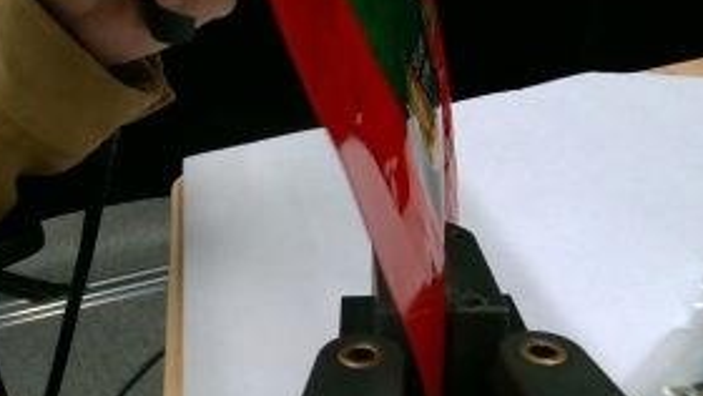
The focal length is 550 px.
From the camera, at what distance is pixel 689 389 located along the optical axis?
0.238 metres

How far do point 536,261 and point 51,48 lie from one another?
301 mm

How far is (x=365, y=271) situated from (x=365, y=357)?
27.5 centimetres

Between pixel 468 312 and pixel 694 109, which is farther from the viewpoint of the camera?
pixel 694 109

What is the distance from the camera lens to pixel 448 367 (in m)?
0.076

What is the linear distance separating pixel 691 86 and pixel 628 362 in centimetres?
33.4

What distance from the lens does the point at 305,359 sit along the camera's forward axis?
0.297 m

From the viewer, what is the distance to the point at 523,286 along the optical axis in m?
0.319

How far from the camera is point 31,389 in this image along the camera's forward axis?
1135 millimetres

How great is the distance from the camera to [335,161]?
1.491 feet

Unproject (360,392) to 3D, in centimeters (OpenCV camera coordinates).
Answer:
(0.1, 2.3, 6.2)

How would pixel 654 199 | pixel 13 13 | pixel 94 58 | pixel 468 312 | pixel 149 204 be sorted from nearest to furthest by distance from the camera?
pixel 468 312, pixel 13 13, pixel 94 58, pixel 654 199, pixel 149 204

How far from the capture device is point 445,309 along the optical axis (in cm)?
7.7

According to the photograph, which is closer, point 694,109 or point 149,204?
point 694,109

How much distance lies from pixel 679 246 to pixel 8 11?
40.1 centimetres

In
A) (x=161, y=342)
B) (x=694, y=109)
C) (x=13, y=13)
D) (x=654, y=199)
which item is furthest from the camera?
(x=161, y=342)

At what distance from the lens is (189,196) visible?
43.9cm

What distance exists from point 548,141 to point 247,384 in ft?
0.999

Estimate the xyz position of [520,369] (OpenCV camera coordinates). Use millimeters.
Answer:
(21, 21, 65)

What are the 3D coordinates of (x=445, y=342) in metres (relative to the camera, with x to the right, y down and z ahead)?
(0.013, 0.021, 0.076)

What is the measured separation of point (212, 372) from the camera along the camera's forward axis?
0.299 metres

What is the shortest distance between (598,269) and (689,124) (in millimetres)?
202

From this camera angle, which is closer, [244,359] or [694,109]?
[244,359]
